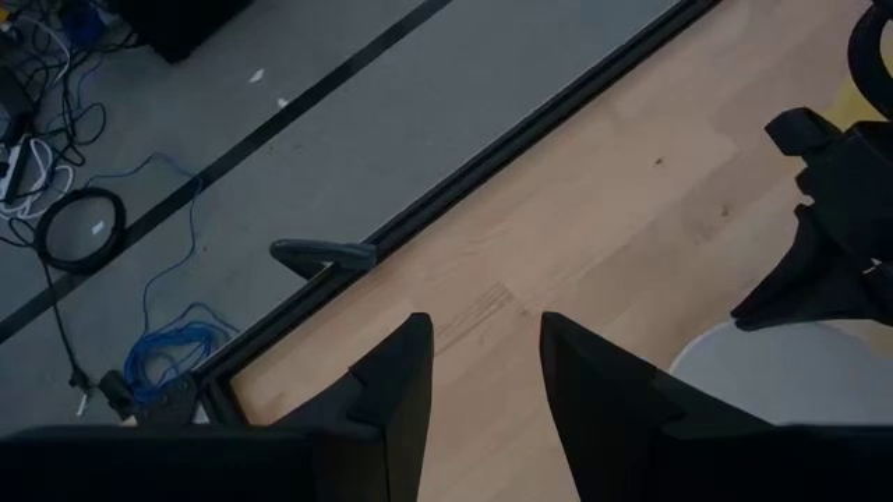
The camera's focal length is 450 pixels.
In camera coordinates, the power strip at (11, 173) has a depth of 1570 mm.
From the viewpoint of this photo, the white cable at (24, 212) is 1521 mm away.
